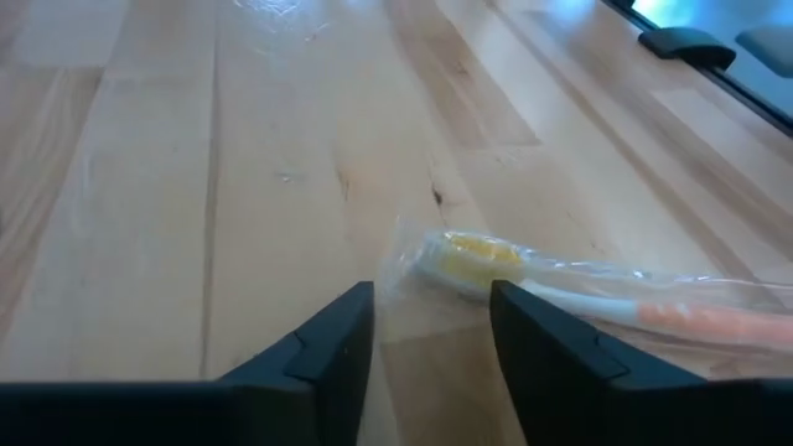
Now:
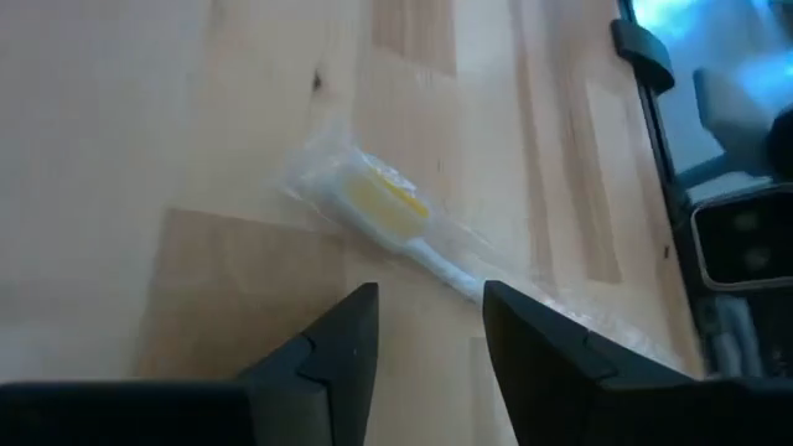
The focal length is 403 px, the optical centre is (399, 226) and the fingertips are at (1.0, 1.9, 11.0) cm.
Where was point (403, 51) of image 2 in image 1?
[487, 143]
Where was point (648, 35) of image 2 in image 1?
[676, 30]
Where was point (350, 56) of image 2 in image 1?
[450, 167]
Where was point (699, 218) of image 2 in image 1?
out of view
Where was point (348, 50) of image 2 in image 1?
[447, 163]
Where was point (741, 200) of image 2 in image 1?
out of view
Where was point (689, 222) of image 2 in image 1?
out of view
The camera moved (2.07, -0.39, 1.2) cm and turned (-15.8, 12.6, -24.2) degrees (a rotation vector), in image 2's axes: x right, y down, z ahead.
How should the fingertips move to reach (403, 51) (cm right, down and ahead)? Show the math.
Same point in image 1: (487, 143)
Lens distortion: small
Without the rotation = (487, 143) rotated by (15.8, -12.6, 24.2) degrees = (454, 54)
Parallax in x = 454 - 403 = 51 px
Pixels from centre = 454 - 399 = 55 px
Depth = (focal length * move right - pixels from centre * move ahead) / parallax = (403 * 2.07 - 55 * 1.2) / 51 = (834.21 - 66) / 51 = 768.21 / 51 = 15.1 cm
Right of the camera = (x - centre x) * depth / focal length = (403 - 399) * 15.1 / 403 = 0.1 cm
Down from the camera = (y - centre y) * depth / focal length = (51 - 226) * 15.1 / 403 = -6.6 cm
Offset = (right, down, depth) - fingertips = (0.1, -6.6, 15.1) - (1.0, 1.9, 11.0) = (-0.9, -8.5, 4.1) cm
Is that point where the fingertips would close? no
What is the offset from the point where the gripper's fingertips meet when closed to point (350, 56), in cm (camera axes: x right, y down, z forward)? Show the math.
Same point in image 1: (450, 167)
Lens distortion: small
Without the rotation = (450, 167) rotated by (15.8, -12.6, 24.2) degrees = (409, 60)
Parallax in x = 409 - 350 = 59 px
Pixels from centre = 409 - 399 = 10 px
Depth = (focal length * move right - pixels from centre * move ahead) / parallax = (403 * 2.07 - 10 * 1.2) / 59 = (834.21 - 12) / 59 = 822.21 / 59 = 13.9 cm
Right of the camera = (x - centre x) * depth / focal length = (350 - 399) * 13.9 / 403 = -1.7 cm
Down from the camera = (y - centre y) * depth / focal length = (56 - 226) * 13.9 / 403 = -5.9 cm
Offset = (right, down, depth) - fingertips = (-1.7, -5.9, 13.9) - (1.0, 1.9, 11.0) = (-2.7, -7.8, 2.9) cm
Is that point where the fingertips would close? no
